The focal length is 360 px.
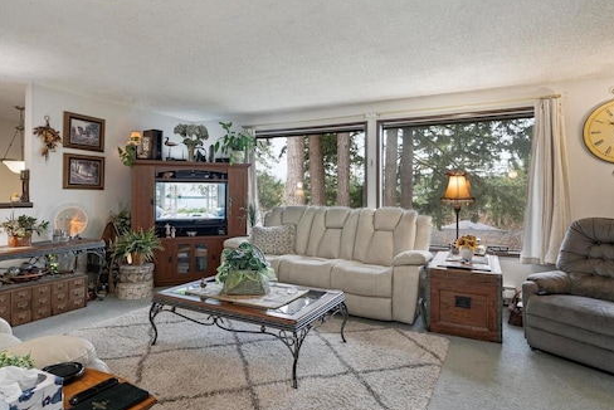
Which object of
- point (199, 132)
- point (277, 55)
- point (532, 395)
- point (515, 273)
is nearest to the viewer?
point (532, 395)

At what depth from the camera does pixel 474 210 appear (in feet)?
14.0

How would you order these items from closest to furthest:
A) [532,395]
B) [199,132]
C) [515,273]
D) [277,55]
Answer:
[532,395]
[277,55]
[515,273]
[199,132]

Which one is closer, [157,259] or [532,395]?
[532,395]

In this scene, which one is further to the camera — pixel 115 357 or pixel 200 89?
pixel 200 89

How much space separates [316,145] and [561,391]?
12.4 ft

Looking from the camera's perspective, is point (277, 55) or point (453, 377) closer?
point (453, 377)

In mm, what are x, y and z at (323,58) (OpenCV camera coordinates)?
(143, -1266, 3053)

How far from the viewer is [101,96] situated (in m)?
4.29

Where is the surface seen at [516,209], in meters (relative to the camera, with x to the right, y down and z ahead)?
(2.31, 0.04, 4.09)

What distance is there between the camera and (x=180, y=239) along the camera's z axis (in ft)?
15.3

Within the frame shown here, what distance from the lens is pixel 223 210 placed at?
504 cm

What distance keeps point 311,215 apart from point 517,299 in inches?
90.0

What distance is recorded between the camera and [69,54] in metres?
2.92

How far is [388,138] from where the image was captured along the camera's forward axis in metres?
4.71

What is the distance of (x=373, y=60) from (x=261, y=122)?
2566 millimetres

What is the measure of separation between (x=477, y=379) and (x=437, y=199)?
7.93ft

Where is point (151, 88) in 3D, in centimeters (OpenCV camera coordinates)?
(-175, -131, 396)

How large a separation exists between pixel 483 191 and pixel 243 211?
307 centimetres

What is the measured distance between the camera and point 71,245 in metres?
3.68

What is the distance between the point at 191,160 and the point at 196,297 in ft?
8.70

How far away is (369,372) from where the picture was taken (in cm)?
247

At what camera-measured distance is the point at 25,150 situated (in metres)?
3.83
